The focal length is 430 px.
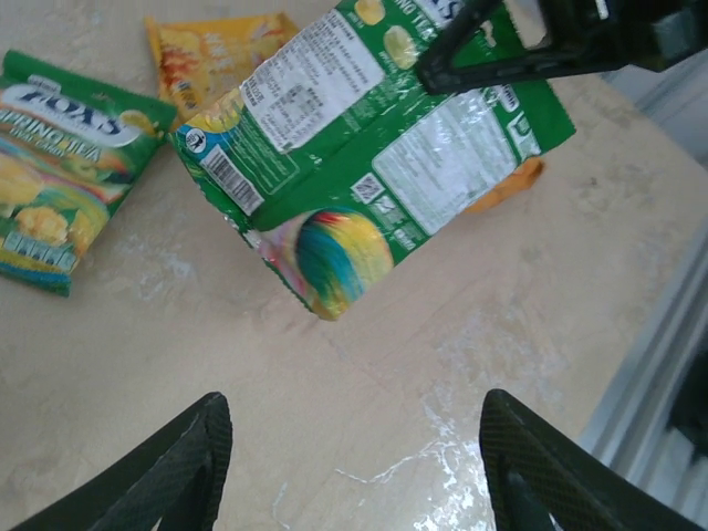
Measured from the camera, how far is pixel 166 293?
301 mm

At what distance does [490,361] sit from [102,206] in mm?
310

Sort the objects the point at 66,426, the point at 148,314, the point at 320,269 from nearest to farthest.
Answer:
the point at 320,269 < the point at 66,426 < the point at 148,314

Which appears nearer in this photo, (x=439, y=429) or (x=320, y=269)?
(x=320, y=269)

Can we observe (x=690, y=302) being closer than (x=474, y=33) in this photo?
No

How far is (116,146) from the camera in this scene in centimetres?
30.7

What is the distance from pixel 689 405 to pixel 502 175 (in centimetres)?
32.2

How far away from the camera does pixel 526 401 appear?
34.1 centimetres

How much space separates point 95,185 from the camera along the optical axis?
291 mm

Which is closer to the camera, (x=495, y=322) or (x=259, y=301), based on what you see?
(x=259, y=301)

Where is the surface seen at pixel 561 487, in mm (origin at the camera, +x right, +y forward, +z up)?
(31, 63, -33)

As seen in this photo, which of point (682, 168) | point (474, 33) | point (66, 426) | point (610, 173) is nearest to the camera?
point (474, 33)

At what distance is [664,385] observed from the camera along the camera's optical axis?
0.39 m

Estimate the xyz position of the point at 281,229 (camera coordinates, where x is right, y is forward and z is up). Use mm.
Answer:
(-35, 220, 17)

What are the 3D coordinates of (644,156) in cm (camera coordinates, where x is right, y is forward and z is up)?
(35.8, 51.8, 12.9)

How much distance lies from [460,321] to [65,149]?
0.32 m

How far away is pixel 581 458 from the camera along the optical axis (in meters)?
0.07

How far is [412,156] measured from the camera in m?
0.20

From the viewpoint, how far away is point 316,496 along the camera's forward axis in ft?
0.90

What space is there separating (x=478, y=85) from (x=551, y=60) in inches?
1.17

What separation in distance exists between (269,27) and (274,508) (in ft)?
1.33

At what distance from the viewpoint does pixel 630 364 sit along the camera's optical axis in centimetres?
38.5

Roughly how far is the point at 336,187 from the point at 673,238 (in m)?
0.45
